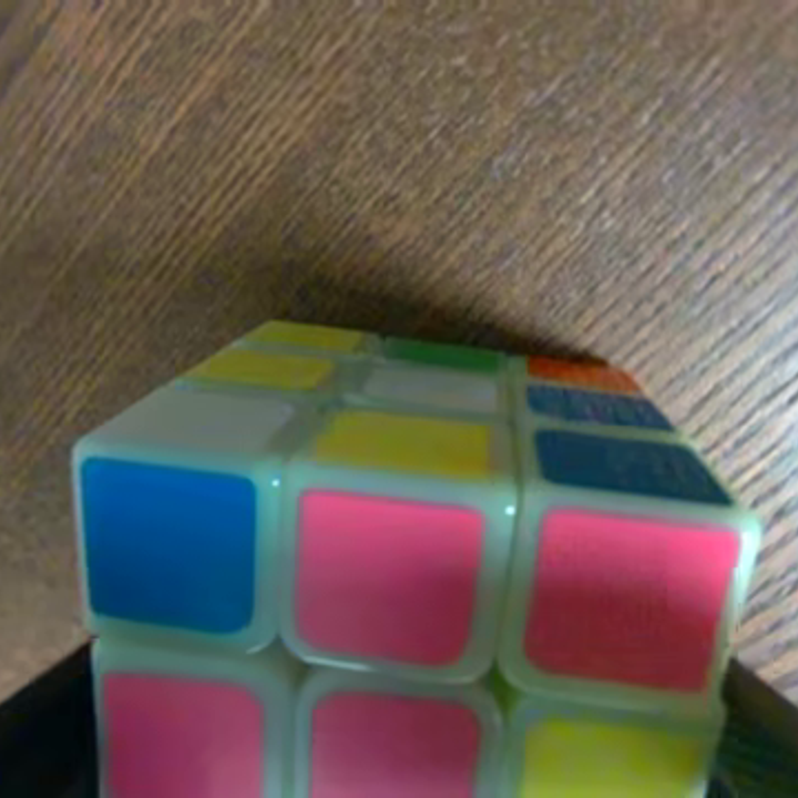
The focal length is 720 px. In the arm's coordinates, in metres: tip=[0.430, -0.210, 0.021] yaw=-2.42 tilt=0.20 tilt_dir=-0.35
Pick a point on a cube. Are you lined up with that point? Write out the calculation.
Cube: at (395, 739)
Where the gripper would land: (393, 557)
Error right in the image: about 0.005 m
Error up in the image: about 0.010 m (as if seen from straight overhead; perspective puts the point's pixel below the landing spot)
Image right, in the arm's axes = (cos(yaw), sin(yaw)) = (cos(-2.42), sin(-2.42)) = (-0.751, -0.661)
Image up, in the arm's axes = (-sin(yaw), cos(yaw)) = (0.661, -0.751)
Move = error right * image right + error up * image up = 0.005 * (-0.751, -0.661) + 0.010 * (0.661, -0.751) = (0.003, -0.011) m
Target = tip + move = (0.430, -0.210) + (0.003, -0.011) = (0.433, -0.221) m
Distance to move = sqrt(0.003^2 + (-0.011)^2) = 0.011 m
Lined up (within 0.02 m)? 0.011 < 0.02, so yes
